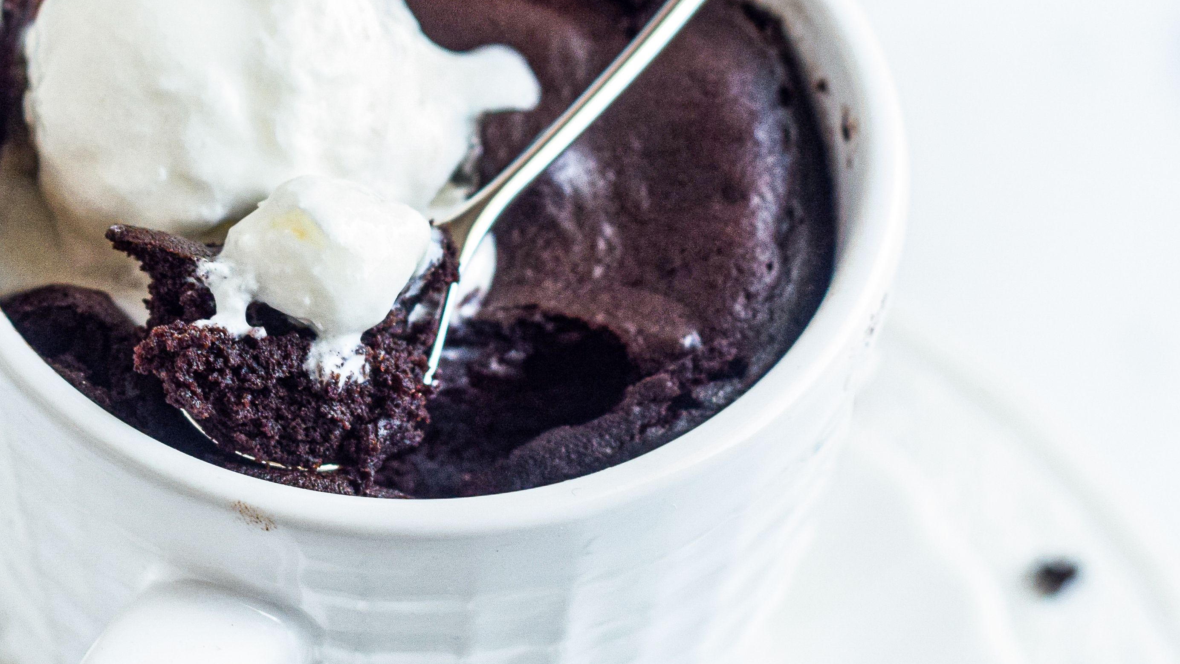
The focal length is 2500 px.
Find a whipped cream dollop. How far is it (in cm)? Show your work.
Location: (221, 95)
Edges: (3, 155), (510, 48)
Size in pixels = √((510 − 3)² + (155 − 48)²) = 518 px
Actual size ≈ 4.4 cm
Depth = focal length × actual size ÷ size in pixels = 2500 × 4.4 ÷ 518 = 21.2 cm
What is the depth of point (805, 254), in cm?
21.0
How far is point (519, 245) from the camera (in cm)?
21.9
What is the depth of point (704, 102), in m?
0.22
